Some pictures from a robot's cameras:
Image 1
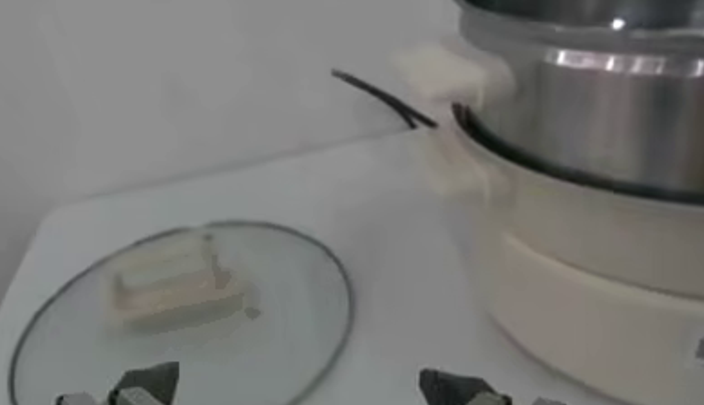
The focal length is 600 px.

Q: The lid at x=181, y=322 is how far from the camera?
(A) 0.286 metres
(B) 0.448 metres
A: B
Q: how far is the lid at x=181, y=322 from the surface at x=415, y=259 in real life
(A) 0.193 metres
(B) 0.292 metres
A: A
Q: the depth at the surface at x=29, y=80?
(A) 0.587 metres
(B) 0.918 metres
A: A
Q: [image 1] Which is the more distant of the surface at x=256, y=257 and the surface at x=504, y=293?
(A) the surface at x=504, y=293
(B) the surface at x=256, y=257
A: B
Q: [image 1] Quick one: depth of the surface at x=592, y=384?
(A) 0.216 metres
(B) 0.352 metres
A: B
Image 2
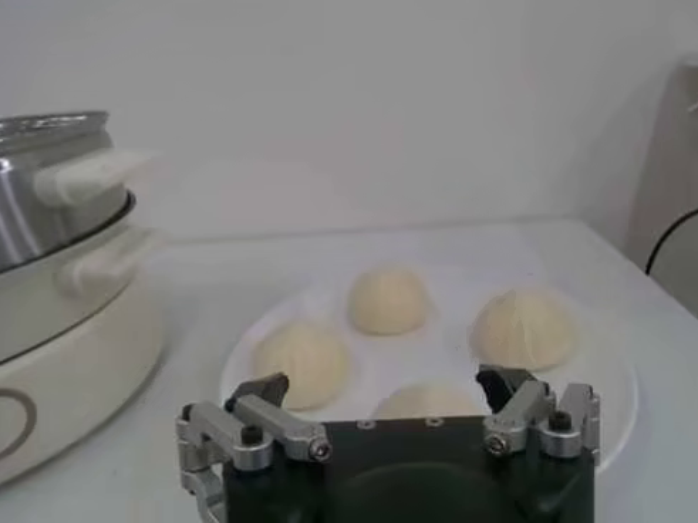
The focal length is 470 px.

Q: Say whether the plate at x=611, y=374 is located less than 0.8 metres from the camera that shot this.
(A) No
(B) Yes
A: B
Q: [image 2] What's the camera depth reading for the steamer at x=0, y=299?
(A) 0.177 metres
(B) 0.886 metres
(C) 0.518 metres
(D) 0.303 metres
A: D
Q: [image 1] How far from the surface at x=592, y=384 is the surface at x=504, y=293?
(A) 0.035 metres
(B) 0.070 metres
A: B
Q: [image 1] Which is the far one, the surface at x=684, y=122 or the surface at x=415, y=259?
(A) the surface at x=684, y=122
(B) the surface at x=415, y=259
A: B
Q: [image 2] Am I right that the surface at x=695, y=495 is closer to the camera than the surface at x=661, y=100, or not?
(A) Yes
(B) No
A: A
